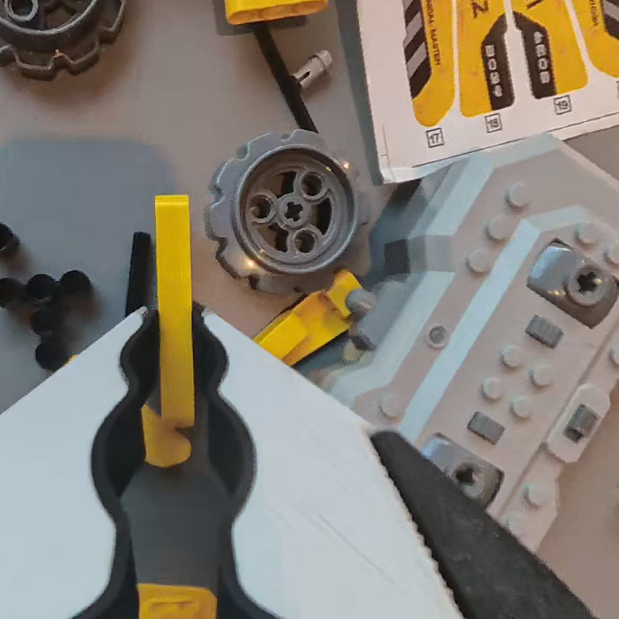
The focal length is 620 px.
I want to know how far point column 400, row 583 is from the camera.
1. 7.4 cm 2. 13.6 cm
1

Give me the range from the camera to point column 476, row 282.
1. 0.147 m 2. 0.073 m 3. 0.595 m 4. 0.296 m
1

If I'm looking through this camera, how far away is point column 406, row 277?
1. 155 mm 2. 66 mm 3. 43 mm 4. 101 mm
1

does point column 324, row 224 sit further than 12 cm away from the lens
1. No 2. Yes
2

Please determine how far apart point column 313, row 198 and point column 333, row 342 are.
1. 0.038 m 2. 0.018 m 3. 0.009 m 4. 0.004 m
1

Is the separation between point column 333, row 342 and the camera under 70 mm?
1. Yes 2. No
2

